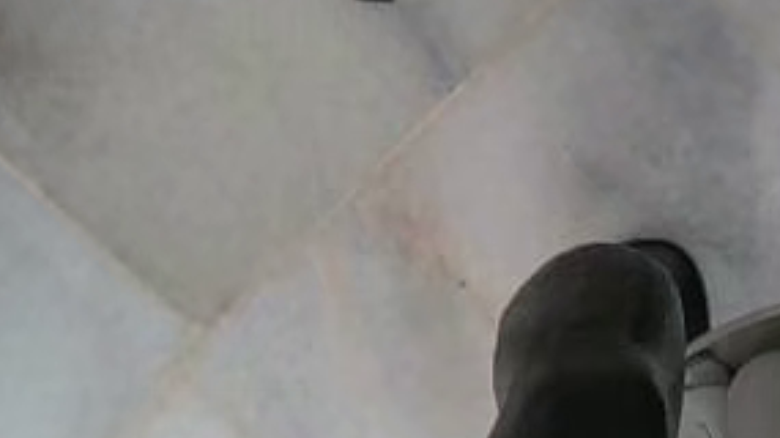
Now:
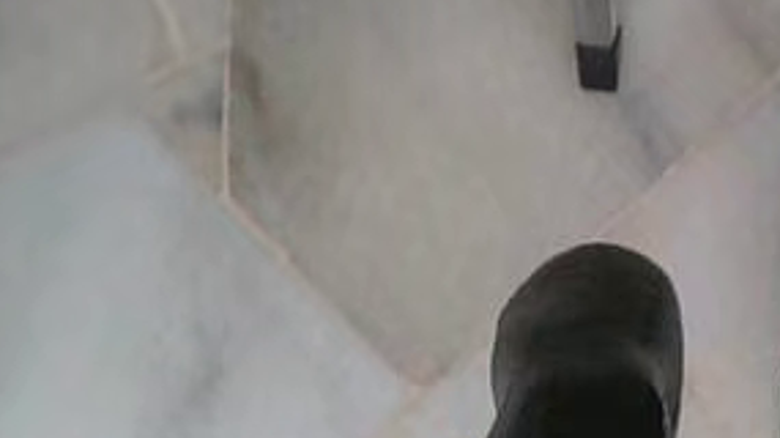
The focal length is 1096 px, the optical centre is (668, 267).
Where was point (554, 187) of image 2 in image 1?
[334, 105]
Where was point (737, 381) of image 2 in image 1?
hidden
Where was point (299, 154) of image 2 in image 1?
[44, 76]
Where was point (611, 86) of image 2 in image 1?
out of view
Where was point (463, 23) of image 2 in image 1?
out of view
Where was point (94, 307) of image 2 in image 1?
out of view
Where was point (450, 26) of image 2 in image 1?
out of view
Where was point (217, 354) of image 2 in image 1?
out of view
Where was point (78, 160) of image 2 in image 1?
out of view
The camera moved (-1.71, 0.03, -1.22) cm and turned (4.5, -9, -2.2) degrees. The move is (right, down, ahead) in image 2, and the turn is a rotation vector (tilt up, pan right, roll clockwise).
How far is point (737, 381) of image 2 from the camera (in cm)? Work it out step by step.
In image 1: hidden, so can't triangulate
Estimated depth ≈ 61.4 cm
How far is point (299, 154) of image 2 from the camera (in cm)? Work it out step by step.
In image 1: (44, 76)
Lens distortion: too large to triangulate
Estimated depth ≈ 62.2 cm
